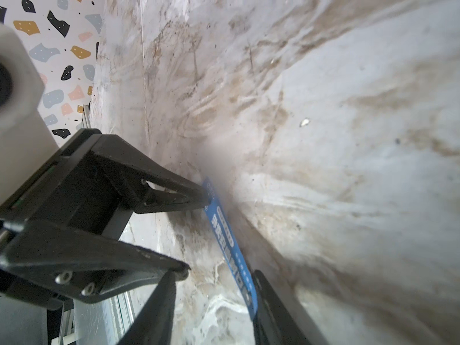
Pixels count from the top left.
how should u move the fingers to reach the blue label at (222, 229) (side, height, depth)
I need it in centimeters. Round it. Write numbers in words.

right: zero centimetres, up: zero centimetres and forward: three centimetres

